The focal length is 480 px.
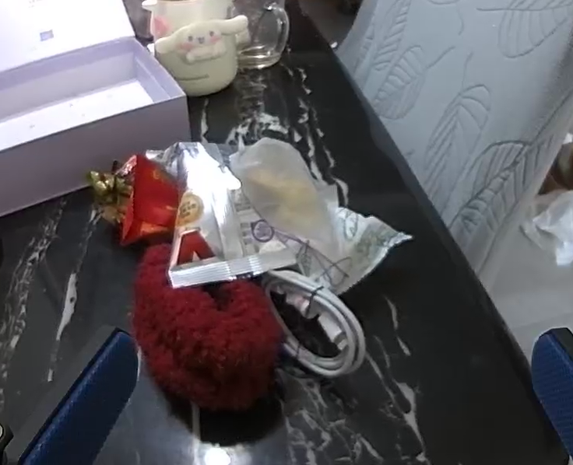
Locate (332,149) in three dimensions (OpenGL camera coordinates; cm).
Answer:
(4.2, 7.6, -43.4)

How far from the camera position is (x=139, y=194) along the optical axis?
0.271 m

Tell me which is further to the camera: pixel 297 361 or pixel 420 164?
pixel 420 164

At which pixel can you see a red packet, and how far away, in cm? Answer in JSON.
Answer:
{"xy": [147, 203], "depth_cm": 27.4}

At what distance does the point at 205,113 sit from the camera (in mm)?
498

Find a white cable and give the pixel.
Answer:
(326,319)

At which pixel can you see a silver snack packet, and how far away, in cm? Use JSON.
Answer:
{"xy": [221, 226], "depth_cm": 25.3}

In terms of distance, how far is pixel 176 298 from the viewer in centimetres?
22.5

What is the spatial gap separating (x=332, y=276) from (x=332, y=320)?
32mm

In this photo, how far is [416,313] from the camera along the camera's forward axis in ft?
0.928

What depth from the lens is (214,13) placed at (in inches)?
18.24

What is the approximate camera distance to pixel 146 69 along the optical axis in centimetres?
50.9

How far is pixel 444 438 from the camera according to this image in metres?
0.217

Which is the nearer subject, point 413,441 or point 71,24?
point 413,441

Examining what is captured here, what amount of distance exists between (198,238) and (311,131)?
0.245 metres

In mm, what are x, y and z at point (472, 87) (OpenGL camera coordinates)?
(185, 144, -440)

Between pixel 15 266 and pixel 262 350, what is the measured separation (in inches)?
8.61

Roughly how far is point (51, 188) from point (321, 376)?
0.916 feet

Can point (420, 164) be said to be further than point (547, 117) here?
Yes

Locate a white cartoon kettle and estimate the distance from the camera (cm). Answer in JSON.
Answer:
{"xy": [194, 8], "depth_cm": 45.3}

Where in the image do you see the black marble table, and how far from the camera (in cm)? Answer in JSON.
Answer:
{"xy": [384, 397], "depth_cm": 24.0}

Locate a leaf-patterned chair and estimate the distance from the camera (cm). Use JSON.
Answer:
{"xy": [486, 63], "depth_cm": 42.5}

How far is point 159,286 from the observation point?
23.7 cm
